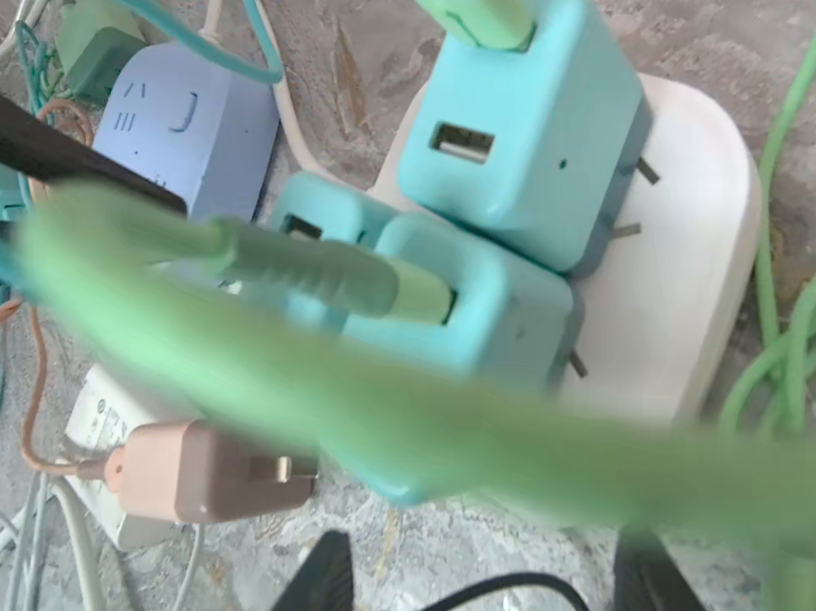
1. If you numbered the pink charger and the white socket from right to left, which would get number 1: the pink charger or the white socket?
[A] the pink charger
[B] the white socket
[B]
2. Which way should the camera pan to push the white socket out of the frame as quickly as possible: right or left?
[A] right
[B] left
[B]
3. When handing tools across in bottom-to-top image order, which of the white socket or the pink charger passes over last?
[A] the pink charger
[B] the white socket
[B]
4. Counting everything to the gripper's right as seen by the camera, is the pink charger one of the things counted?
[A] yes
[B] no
[B]
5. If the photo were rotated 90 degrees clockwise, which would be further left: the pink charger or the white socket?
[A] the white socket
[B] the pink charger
[B]
